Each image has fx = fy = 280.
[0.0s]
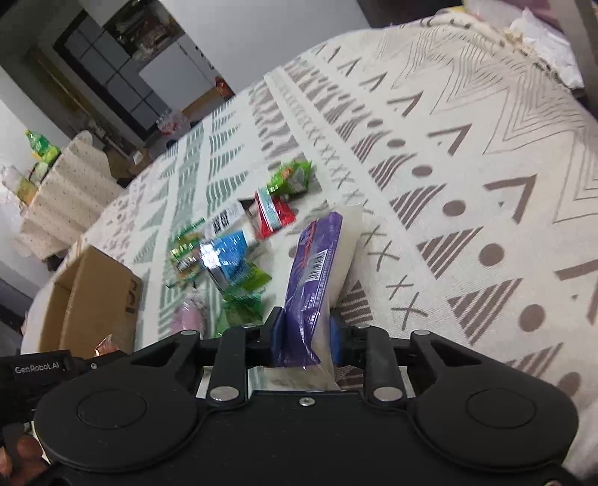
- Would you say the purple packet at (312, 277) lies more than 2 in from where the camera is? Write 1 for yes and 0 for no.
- 1
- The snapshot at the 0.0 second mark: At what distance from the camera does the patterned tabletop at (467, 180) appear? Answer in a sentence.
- From the lens, the patterned tabletop at (467, 180) is about 6.9 in away.
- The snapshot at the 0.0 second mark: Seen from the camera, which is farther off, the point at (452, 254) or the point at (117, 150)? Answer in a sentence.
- Of the point at (452, 254) and the point at (117, 150), the one sitting further away is the point at (117, 150).
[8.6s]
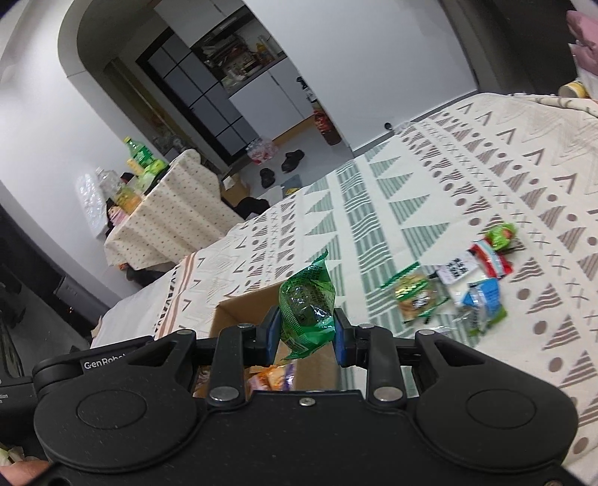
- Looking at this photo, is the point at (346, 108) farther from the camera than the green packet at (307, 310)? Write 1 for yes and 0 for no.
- 1
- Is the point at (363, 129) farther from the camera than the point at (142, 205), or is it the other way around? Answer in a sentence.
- In terms of distance to the camera, between the point at (363, 129) and the point at (142, 205) the larger belongs to the point at (363, 129).
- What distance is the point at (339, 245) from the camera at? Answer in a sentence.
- The point at (339, 245) lies at roughly 19.5 in from the camera.
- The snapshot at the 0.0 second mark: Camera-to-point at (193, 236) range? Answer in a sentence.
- The photo places the point at (193, 236) at a depth of 11.4 in.
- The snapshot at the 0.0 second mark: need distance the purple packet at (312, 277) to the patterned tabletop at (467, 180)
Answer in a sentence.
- Between the purple packet at (312, 277) and the patterned tabletop at (467, 180), the distance is 5.4 in.
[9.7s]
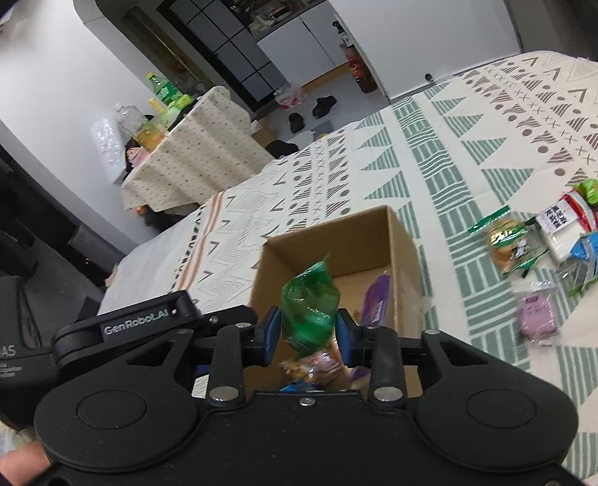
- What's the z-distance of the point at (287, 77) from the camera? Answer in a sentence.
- The z-distance from the camera to the point at (287, 77) is 92.3 in.
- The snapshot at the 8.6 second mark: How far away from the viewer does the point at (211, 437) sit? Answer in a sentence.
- The distance from the camera to the point at (211, 437) is 1.7 in.
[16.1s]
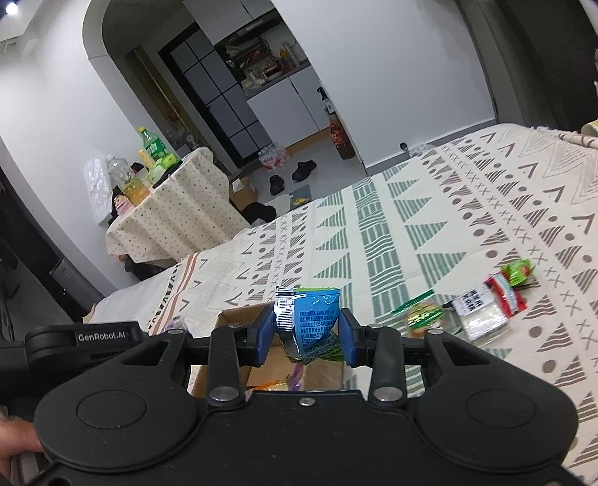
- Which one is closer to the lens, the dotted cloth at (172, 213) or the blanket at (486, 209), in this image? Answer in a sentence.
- Measured from the camera, the closer of the dotted cloth at (172, 213) and the blanket at (486, 209) is the blanket.
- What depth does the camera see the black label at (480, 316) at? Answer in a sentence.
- The camera is separated from the black label at (480, 316) by 10.0 in.
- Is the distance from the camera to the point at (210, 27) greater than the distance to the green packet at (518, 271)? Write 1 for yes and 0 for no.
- 1
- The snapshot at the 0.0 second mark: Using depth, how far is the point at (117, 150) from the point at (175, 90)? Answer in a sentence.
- The estimated distance from the point at (175, 90) to the point at (117, 150) is 38.2 in.
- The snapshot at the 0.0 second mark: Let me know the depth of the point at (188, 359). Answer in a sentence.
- From the lens, the point at (188, 359) is about 3.0 in away.
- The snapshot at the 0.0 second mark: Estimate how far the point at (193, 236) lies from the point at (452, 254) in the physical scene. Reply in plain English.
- Straight-line distance, the point at (452, 254) to the point at (193, 236): 9.9 in.
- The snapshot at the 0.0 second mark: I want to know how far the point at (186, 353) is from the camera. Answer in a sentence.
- Along the camera's viewing axis, the point at (186, 353) is 3.0 in out.
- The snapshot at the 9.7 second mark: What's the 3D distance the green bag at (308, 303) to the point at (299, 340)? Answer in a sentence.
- In the real scene, the green bag at (308, 303) and the point at (299, 340) are separated by 0.8 in, point to point.
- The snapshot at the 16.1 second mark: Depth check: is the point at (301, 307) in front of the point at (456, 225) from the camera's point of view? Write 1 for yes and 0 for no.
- 1
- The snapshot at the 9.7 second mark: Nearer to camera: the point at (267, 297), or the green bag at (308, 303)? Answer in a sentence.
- Checking the point at (267, 297) against the green bag at (308, 303), the one with less depth is the green bag at (308, 303).
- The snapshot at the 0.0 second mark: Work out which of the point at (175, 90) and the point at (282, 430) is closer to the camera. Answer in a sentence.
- Between the point at (175, 90) and the point at (282, 430), the one more in the foreground is the point at (282, 430).
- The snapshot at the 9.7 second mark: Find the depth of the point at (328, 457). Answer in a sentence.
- The point at (328, 457) is at a depth of 1.5 in.
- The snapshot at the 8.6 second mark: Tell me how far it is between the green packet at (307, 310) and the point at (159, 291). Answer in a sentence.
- The direct distance between the green packet at (307, 310) and the point at (159, 291) works out to 35.5 in.
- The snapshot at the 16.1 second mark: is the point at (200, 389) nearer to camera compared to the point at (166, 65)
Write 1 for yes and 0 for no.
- 1
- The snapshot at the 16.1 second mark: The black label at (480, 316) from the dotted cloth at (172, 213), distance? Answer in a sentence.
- The black label at (480, 316) and the dotted cloth at (172, 213) are 37.4 in apart.
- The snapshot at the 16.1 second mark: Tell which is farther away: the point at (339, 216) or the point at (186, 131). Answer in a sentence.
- Between the point at (339, 216) and the point at (186, 131), the more distant from the lens is the point at (186, 131).
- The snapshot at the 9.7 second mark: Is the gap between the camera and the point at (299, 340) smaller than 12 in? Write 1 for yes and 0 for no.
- 1
